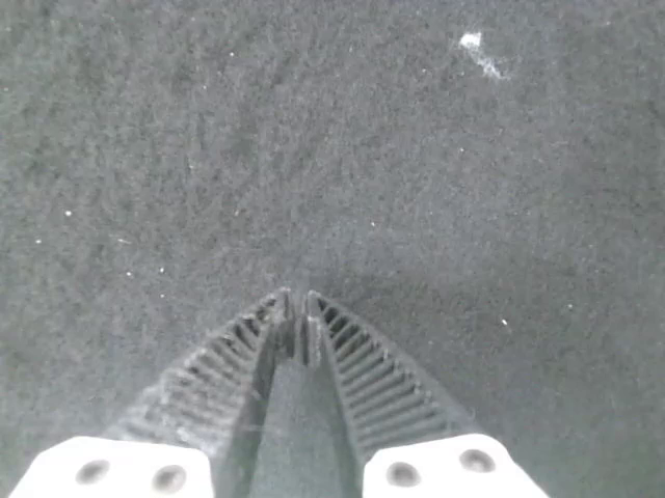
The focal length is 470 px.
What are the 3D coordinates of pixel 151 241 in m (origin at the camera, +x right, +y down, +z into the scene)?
(-0.049, 0.000, 0.133)

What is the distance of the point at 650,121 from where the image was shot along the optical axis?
0.139 metres

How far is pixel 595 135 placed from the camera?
5.34 inches

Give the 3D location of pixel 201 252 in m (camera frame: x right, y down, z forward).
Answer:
(-0.035, 0.003, 0.132)

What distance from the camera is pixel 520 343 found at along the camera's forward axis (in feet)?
0.429

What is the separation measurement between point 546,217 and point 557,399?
5.0 cm

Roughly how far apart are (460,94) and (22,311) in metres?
0.139

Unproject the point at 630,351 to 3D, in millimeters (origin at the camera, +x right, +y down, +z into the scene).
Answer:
(84, 30, 131)

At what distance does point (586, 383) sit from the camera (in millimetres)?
130

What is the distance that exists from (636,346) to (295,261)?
0.098m

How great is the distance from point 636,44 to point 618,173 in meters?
0.042

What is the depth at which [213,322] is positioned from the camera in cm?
13.0

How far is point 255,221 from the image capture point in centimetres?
13.3

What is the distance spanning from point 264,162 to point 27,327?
0.080 meters

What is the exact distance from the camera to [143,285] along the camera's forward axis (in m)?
0.132

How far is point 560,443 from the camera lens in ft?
0.423

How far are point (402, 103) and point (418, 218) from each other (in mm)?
34

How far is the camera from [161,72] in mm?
137
